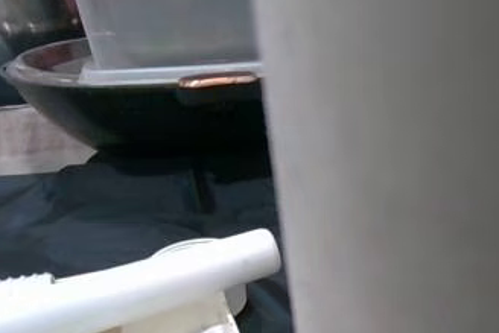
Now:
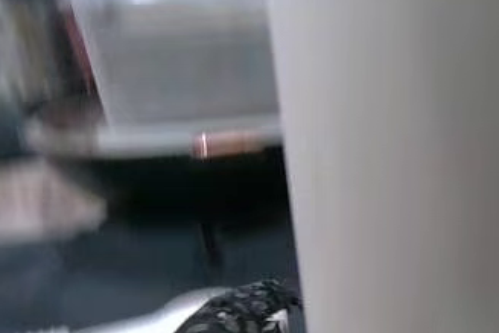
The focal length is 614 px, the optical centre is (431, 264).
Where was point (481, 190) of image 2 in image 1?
out of view
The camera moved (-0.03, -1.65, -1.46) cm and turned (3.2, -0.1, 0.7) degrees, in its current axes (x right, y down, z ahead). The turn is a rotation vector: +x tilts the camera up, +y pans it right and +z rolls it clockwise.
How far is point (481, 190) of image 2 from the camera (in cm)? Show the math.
Match in image 1: out of view, so can't triangulate
Depth by eye ~ 4.4 cm
